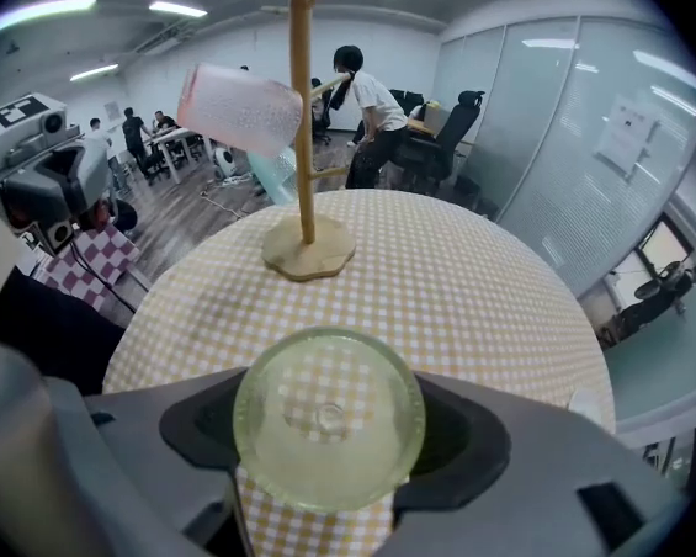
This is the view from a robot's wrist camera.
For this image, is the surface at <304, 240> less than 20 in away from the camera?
yes
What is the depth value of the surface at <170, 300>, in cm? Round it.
22 cm
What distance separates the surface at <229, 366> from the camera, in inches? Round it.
7 in
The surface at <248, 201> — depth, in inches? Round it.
68 in
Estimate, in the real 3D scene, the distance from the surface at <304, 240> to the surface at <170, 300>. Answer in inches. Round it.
10 in
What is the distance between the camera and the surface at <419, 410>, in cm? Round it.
6 cm
